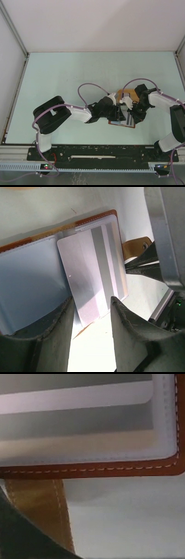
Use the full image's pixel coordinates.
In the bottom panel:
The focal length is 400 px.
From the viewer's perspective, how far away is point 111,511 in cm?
15.4

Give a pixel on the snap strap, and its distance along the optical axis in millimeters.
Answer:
(47, 507), 147 millimeters

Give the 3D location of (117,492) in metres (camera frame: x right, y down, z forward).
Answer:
(0.008, 0.009, 0.148)

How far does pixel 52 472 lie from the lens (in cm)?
13.6

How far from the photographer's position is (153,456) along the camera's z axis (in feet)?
0.41

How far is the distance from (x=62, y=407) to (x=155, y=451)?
30mm

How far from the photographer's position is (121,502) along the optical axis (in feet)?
0.49

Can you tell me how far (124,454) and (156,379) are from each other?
25 millimetres

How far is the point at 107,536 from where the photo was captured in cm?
16.2

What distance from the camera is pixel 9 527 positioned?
3.54 inches

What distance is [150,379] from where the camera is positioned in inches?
4.37

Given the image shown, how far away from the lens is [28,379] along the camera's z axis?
111 millimetres

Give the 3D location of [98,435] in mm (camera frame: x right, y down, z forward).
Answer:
(1, -9, 122)
